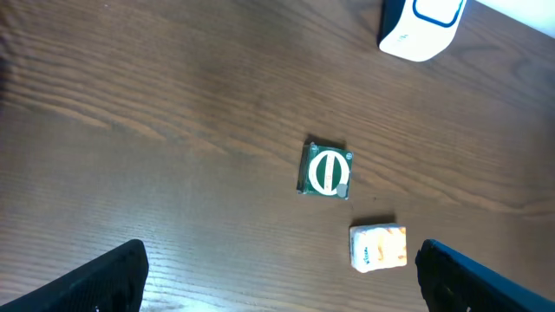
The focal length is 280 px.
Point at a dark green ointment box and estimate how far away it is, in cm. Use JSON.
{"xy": [326, 161], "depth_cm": 36.0}
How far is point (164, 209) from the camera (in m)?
0.326
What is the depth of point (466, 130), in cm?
45.8
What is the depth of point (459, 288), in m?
0.069
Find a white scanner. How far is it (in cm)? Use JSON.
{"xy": [419, 21], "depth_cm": 36.1}
